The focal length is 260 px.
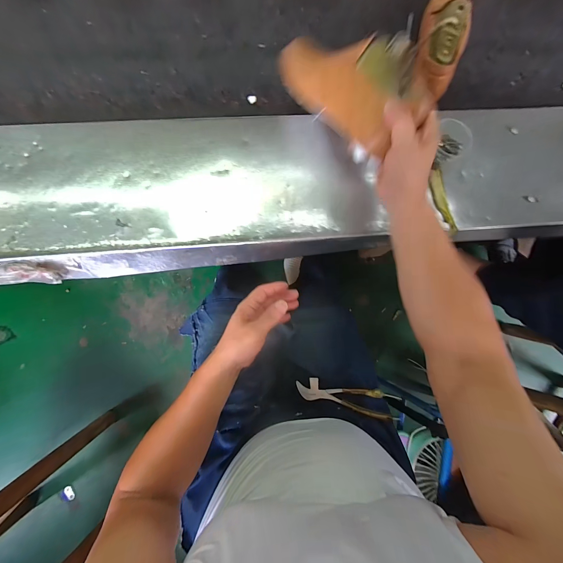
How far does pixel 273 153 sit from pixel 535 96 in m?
0.555

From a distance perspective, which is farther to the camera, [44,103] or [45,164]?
[44,103]

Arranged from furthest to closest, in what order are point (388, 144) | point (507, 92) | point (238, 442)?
point (507, 92) > point (238, 442) > point (388, 144)

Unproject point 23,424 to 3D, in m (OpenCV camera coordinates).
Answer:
(-1.017, 0.562, 1.008)

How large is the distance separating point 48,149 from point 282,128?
1.245 feet

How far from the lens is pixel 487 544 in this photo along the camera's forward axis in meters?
0.197

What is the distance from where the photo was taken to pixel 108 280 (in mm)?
1067

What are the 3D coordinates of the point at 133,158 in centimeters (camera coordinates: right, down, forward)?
(-23.6, -19.7, 40.8)

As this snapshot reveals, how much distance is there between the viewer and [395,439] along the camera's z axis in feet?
1.645

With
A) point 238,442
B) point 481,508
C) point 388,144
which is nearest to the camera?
point 481,508

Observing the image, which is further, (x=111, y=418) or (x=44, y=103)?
(x=111, y=418)

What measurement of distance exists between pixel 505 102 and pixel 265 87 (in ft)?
1.577

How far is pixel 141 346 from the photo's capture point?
1.034 meters

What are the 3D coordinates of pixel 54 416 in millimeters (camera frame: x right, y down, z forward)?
(-908, 539, 1023)

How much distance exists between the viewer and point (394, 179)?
325 mm

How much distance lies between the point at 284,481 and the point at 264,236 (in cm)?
33.9

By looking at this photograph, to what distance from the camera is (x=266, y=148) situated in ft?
1.420

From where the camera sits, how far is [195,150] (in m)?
0.415

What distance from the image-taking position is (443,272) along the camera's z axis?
32.3 centimetres

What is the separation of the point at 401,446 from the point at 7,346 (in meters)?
1.402

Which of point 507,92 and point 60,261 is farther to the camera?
point 507,92

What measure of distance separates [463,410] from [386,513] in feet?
0.445

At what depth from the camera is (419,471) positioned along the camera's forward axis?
675 millimetres
